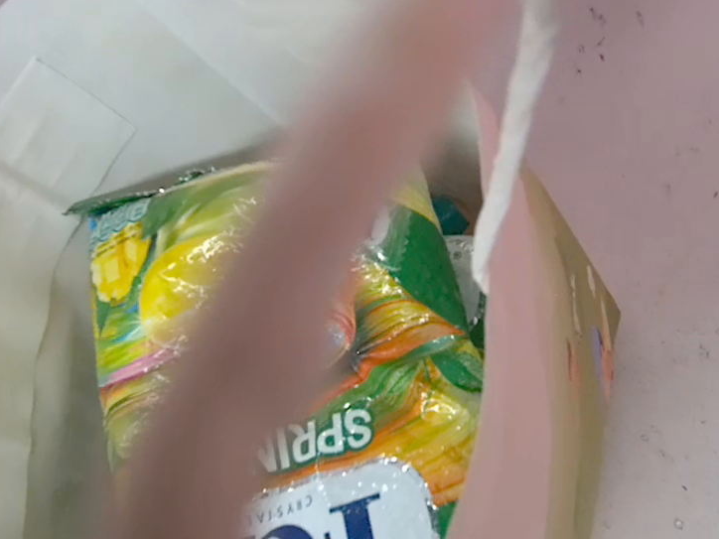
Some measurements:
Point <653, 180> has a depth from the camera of 38.1 cm.
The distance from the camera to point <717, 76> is 38.9 cm.
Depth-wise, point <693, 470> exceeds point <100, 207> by 6.8 cm.
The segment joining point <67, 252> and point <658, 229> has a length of 30.1 cm.
